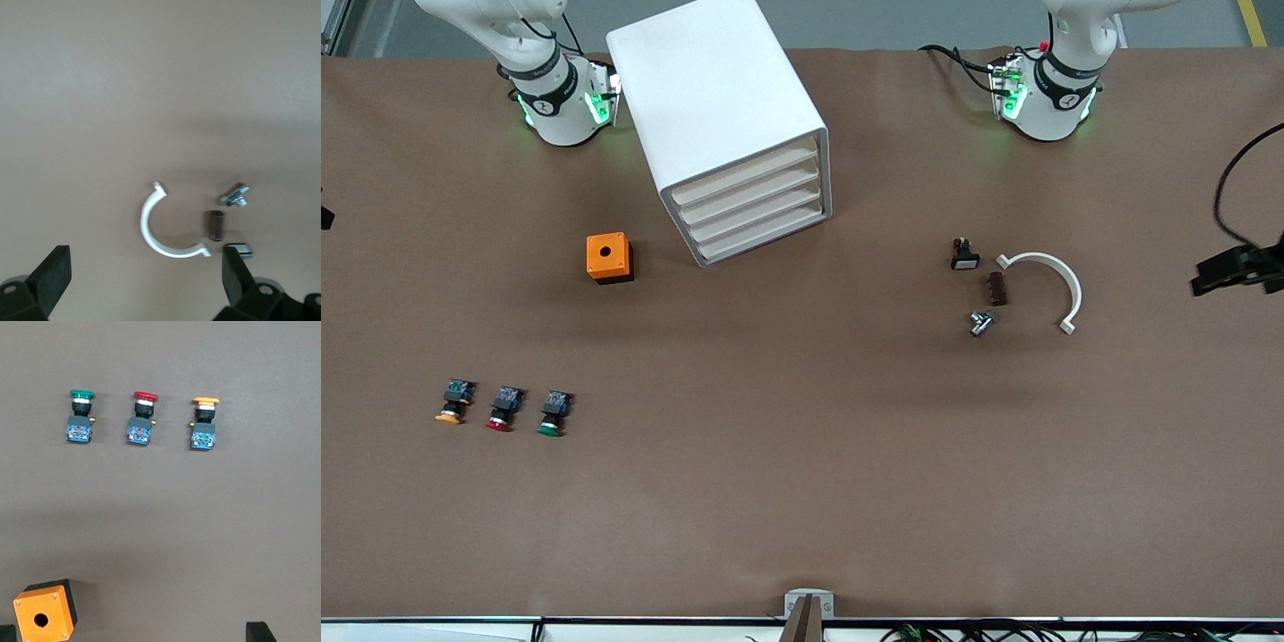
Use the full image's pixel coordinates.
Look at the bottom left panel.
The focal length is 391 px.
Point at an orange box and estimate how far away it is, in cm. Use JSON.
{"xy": [45, 612], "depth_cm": 59.0}
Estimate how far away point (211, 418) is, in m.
0.594
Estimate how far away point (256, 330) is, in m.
0.596
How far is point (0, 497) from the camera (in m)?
0.639
